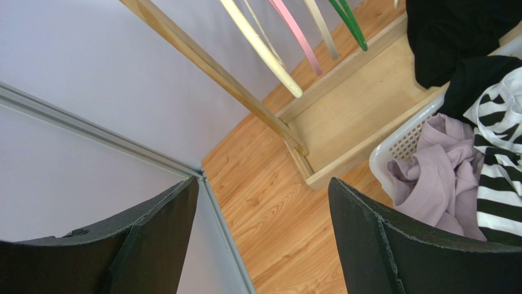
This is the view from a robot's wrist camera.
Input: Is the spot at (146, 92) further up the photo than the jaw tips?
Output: Yes.
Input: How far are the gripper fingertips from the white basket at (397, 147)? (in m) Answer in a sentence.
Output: The white basket at (397, 147) sits 0.418 m from the gripper's fingertips.
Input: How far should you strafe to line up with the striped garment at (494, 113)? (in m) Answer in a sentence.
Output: The sideways correction needed to align the end effector with the striped garment at (494, 113) is 0.339 m to the right.
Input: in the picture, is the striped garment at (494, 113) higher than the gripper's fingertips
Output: Yes.
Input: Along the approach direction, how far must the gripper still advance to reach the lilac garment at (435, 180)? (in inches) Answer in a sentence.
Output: The forward distance from the fingertips along the approach axis to the lilac garment at (435, 180) is 5.1 in.
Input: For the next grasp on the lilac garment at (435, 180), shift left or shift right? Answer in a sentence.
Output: The lateral correction needed for the lilac garment at (435, 180) is to the right.
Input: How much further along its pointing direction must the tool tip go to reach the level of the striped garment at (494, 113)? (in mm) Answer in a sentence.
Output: The axial distance from the jaws to the striped garment at (494, 113) is 212 mm.
